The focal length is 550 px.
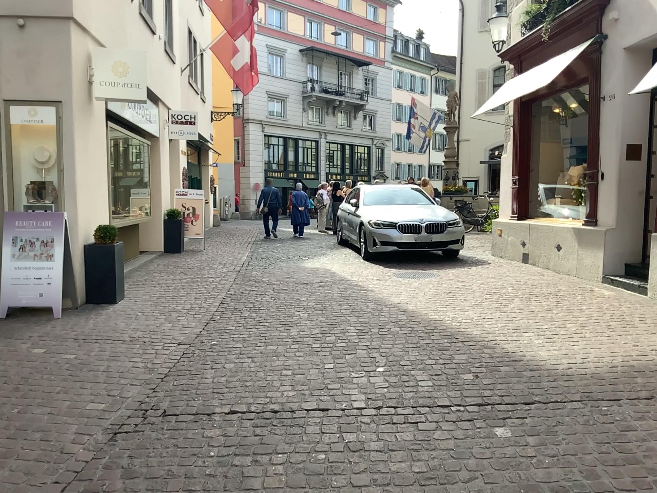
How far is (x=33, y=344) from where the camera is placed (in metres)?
4.75

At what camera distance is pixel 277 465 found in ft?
8.82

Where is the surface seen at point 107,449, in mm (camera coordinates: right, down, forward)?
(-1152, 1084, 2934)

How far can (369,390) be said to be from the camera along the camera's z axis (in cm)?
360

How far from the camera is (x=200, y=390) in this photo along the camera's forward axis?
375cm

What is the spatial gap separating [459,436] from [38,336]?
392cm

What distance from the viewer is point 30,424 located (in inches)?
127

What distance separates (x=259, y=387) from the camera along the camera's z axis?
374 cm

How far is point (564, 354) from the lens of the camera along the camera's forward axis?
4082mm

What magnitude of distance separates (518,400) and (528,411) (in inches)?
5.9

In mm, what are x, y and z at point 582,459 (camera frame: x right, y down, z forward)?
(1228, 1007, 2594)

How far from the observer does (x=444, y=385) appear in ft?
11.9

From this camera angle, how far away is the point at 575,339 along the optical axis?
14.6ft

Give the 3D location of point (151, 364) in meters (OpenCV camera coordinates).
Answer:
(-1.35, 0.93, 4.32)

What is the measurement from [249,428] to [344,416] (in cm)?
56
